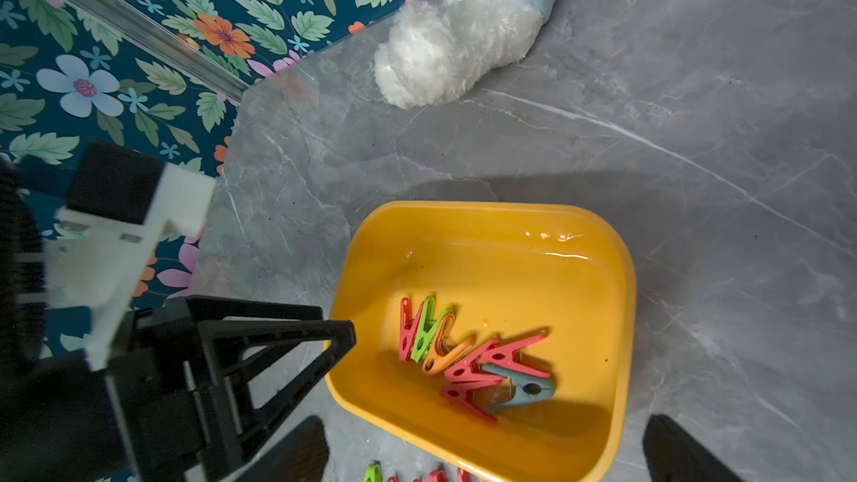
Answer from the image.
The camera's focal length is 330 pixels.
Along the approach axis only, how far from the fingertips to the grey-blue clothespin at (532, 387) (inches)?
4.7
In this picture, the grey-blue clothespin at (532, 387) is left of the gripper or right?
right
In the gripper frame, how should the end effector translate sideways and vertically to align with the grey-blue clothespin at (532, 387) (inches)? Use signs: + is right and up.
1.7, -4.5
